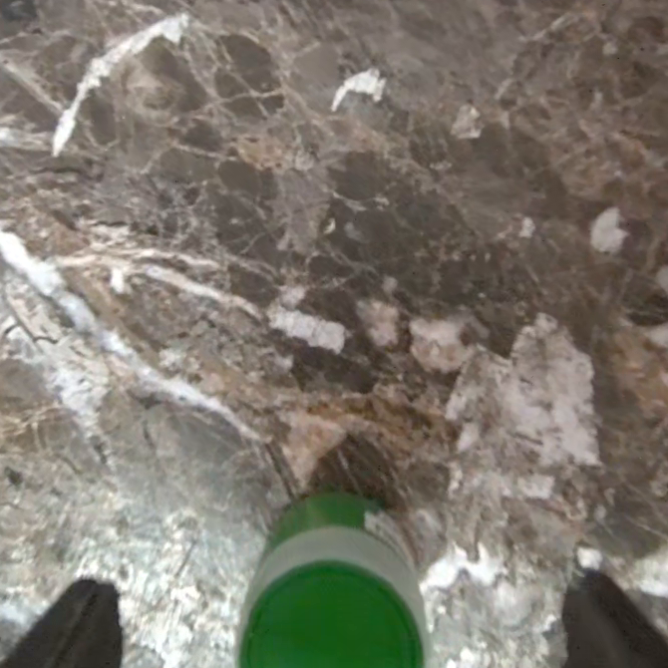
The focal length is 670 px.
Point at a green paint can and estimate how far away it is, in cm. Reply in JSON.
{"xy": [333, 643], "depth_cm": 11.2}
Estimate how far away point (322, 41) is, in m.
0.150
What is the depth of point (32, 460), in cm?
15.1
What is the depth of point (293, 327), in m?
0.149
